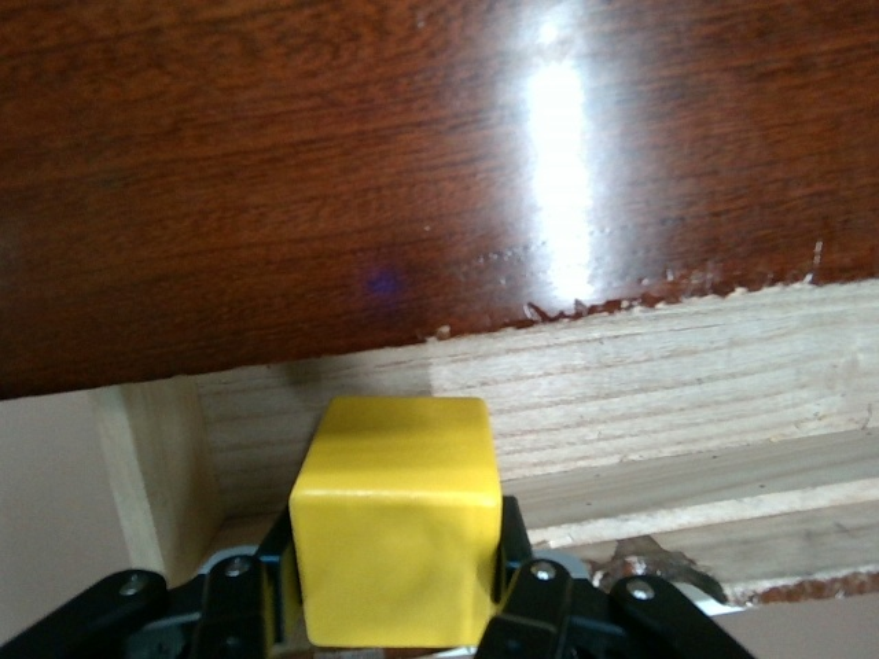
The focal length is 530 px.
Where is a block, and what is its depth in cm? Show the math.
Location: (394, 497)
Endpoints: (293, 522), (500, 522)
Size in the image = 500 − 293 = 207 px
Actual size ≈ 5.1 cm
Distance = focal length × actual size ÷ size in the image = 530 × 5.1 ÷ 207 = 13.1 cm
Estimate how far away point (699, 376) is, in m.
0.223
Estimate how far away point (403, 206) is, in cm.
11.8
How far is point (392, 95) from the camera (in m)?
0.115
